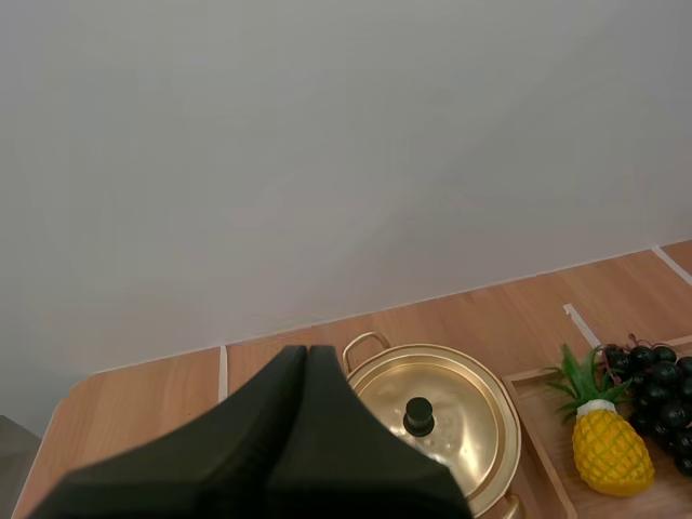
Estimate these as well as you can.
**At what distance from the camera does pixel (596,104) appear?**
41.8 cm

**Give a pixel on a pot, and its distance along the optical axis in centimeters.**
(443,416), 37.3 cm

